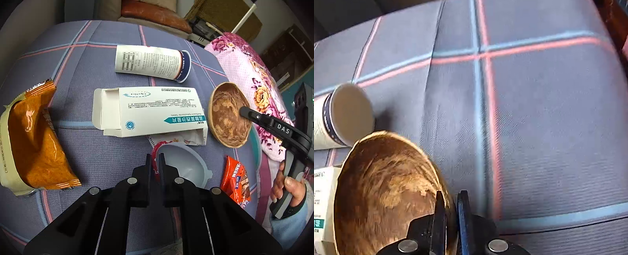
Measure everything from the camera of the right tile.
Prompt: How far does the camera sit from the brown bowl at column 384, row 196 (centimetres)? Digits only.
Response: 15.5

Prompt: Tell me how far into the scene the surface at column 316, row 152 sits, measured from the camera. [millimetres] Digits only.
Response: 224

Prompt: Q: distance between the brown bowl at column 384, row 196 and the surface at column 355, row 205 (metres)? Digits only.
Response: 0.022

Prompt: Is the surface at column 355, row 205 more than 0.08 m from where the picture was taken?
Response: yes

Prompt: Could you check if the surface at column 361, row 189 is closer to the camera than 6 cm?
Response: no

